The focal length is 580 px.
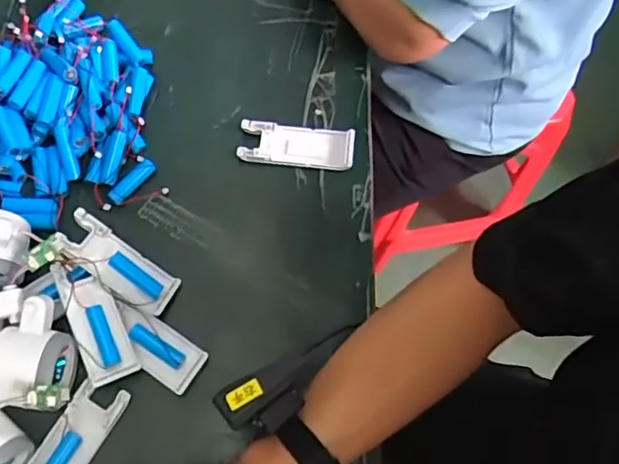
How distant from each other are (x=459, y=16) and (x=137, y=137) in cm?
30.4

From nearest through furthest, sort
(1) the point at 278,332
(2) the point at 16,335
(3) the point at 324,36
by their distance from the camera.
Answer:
1. (2) the point at 16,335
2. (1) the point at 278,332
3. (3) the point at 324,36

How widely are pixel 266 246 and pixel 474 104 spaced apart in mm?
349

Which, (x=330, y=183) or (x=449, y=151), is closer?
(x=330, y=183)

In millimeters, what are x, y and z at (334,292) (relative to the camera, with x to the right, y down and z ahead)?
(20, 52, 507)

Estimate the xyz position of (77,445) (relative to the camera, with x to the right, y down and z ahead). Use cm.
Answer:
(-17.9, 16.5, 43.5)

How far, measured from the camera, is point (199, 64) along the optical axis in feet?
1.920

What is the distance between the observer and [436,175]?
0.798 meters

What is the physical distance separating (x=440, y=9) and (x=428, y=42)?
4.2 centimetres

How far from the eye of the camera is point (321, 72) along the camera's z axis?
0.587m

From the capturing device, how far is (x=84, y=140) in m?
0.511

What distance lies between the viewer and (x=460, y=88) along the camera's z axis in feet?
2.286

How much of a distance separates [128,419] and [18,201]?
0.719ft

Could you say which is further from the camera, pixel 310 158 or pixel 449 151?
pixel 449 151

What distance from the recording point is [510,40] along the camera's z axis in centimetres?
63.5

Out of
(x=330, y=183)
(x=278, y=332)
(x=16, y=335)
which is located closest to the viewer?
(x=16, y=335)

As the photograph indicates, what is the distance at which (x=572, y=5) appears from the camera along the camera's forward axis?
0.609 metres

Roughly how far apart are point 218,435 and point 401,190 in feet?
1.502

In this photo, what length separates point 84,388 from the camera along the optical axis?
44.9cm

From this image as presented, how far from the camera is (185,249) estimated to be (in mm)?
508

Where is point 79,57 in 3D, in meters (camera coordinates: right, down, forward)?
(-0.218, -0.165, 0.531)

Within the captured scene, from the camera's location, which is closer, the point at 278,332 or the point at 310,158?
the point at 278,332

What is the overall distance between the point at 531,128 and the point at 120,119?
1.722ft
